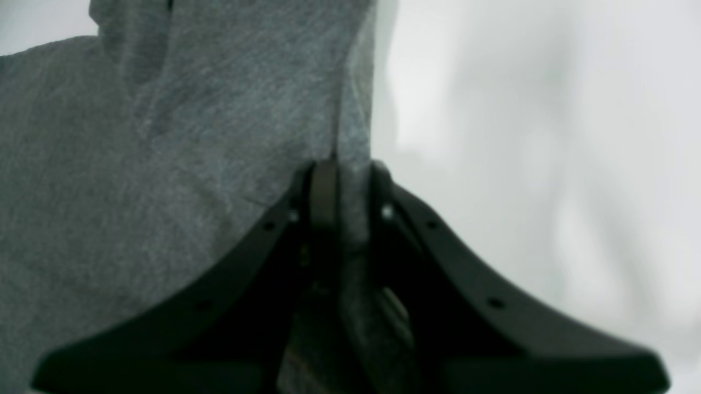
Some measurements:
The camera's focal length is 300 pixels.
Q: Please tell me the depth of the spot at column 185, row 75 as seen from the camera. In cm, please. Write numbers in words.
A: fourteen centimetres
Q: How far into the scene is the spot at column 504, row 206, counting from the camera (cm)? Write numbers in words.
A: thirteen centimetres
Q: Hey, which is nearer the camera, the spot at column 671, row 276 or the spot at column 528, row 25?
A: the spot at column 671, row 276
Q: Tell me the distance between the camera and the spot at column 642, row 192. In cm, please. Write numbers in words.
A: eleven centimetres
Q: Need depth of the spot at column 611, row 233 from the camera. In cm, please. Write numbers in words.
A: twelve centimetres
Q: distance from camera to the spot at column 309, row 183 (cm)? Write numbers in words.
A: ten centimetres
